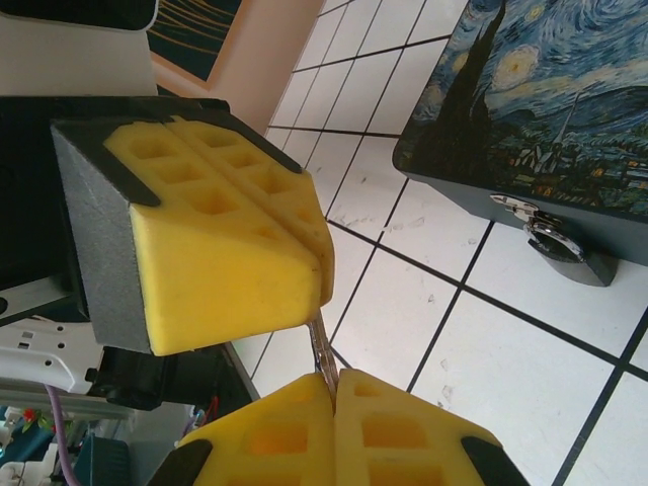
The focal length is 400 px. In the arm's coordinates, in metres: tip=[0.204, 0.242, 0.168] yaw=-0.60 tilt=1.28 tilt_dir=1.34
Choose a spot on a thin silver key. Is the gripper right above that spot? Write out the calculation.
Thin silver key: at (322, 352)
Spot straight below the gripper: (613, 459)
Error right in the picture ≈ 0.001 m
Error up in the picture ≈ 0.009 m
Picture right, in the arm's axes = (cos(yaw), sin(yaw)) = (cos(-0.60), sin(-0.60)) = (0.825, -0.565)
Picture up, in the arm's axes = (-sin(yaw), cos(yaw)) = (0.565, 0.825)
Move = error right * picture right + error up * picture up = 0.001 * (0.825, -0.565) + 0.009 * (0.565, 0.825) = (0.006, 0.007) m
Target = tip + move = (0.204, 0.242) + (0.006, 0.007) = (0.210, 0.249) m
Length of the move = sqrt(0.006^2 + 0.007^2) = 0.009 m
Lined up (within 0.02 m)? 0.009 < 0.02, so yes
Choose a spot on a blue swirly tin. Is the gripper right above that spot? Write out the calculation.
Blue swirly tin: at (537, 101)
Spot straight below the gripper: (613, 459)
Error right in the picture ≈ 0.053 m, after correcting for the viewing angle (in raw pixels, the point is left of the landing spot)
Error up in the picture ≈ 0.124 m
Picture right, in the arm's axes = (cos(yaw), sin(yaw)) = (cos(-0.60), sin(-0.60)) = (0.825, -0.565)
Picture up, in the arm's axes = (-sin(yaw), cos(yaw)) = (0.565, 0.825)
Move = error right * picture right + error up * picture up = 0.053 * (0.825, -0.565) + 0.124 * (0.565, 0.825) = (0.114, 0.072) m
Target = tip + move = (0.204, 0.242) + (0.114, 0.072) = (0.318, 0.314) m
Length of the move = sqrt(0.114^2 + 0.072^2) = 0.135 m
Lined up (within 0.02 m)? 0.135 >= 0.02, so no
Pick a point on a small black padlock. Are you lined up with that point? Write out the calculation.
Small black padlock: at (569, 252)
Spot straight below the gripper: (613, 459)
Error right in the picture ≈ 0.028 m, after correcting for the viewing angle (in raw pixels, the point is left of the landing spot)
Error up in the picture ≈ 0.079 m
Picture right, in the arm's axes = (cos(yaw), sin(yaw)) = (cos(-0.60), sin(-0.60)) = (0.825, -0.565)
Picture up, in the arm's axes = (-sin(yaw), cos(yaw)) = (0.565, 0.825)
Move = error right * picture right + error up * picture up = 0.028 * (0.825, -0.565) + 0.079 * (0.565, 0.825) = (0.068, 0.049) m
Target = tip + move = (0.204, 0.242) + (0.068, 0.049) = (0.272, 0.291) m
Length of the move = sqrt(0.068^2 + 0.049^2) = 0.084 m
Lined up (within 0.02 m)? 0.084 >= 0.02, so no
